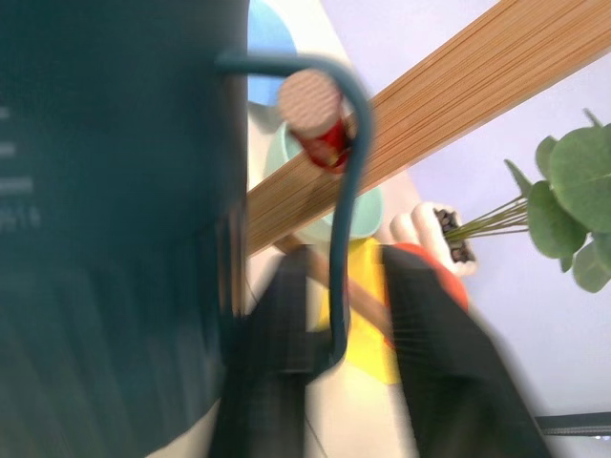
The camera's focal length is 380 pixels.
Operator: Can you tell me whether pixel [450, 139] or the red-tipped wooden peg located at [313, 110] is closer to the camera?
Robot: the red-tipped wooden peg located at [313, 110]
Operator: From this vantage point, how far off is pixel [554, 155]? Report lengths in millimetres. Roughly is fine.
Robot: approximately 294 mm
Operator: camera to pixel [330, 364] distance pls
Report lengths in millimetres. Roughly is fine.
Robot: approximately 98 mm
Operator: What is the distance between pixel [450, 139] and the red-tipped wooden peg located at [313, 110], measured point to point? Report lengths in millimetres. Roughly is fine.
Robot: approximately 56 mm
Operator: I want the one farther from the camera, pixel [496, 72] or pixel [289, 218].
Robot: pixel [289, 218]
Operator: What is the distance between the camera and pixel [431, 119]? Report lengths in millimetres. Roughly is fine.
Robot: approximately 102 mm
